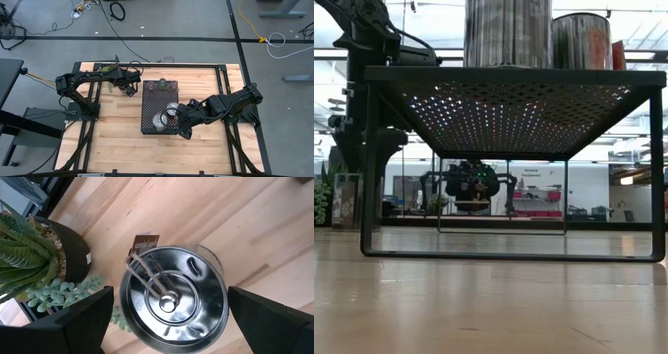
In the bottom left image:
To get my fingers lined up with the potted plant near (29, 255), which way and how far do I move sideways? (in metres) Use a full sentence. The lateral move that lines the hand up with the potted plant near (29, 255) is 0.119 metres to the left.
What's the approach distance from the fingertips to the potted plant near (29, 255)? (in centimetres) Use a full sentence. The axial distance from the jaws to the potted plant near (29, 255) is 3.1 centimetres.
